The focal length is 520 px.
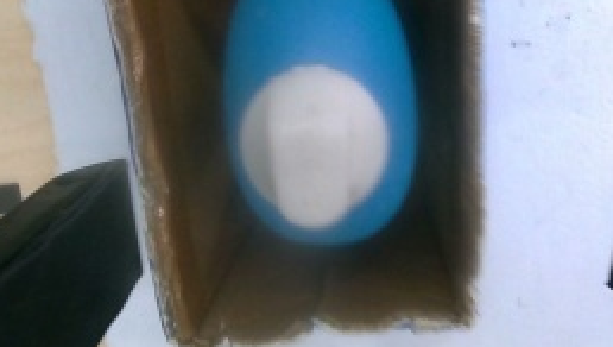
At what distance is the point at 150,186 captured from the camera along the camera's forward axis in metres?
0.158

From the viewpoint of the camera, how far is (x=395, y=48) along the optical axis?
0.136m

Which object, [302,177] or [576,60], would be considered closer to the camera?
[302,177]

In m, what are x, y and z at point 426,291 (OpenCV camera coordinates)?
(0.037, 0.037, 0.160)

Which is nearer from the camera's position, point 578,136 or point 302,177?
point 302,177

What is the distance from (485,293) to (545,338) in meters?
0.051

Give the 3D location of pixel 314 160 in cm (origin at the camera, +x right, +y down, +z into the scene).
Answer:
(0.2, -0.3, 11.0)

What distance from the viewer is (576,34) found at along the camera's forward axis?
28.0 centimetres

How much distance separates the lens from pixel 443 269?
16.8 centimetres

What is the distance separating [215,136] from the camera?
0.687 feet

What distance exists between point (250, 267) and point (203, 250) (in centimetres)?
2.5

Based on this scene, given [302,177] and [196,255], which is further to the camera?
[196,255]

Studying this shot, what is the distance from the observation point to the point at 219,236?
0.206m

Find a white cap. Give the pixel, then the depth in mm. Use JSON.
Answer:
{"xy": [321, 122], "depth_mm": 108}

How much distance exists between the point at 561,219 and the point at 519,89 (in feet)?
0.278

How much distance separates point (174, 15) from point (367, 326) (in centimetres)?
12.1

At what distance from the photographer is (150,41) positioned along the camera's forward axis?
15.7cm

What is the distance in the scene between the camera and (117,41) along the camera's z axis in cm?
14.4
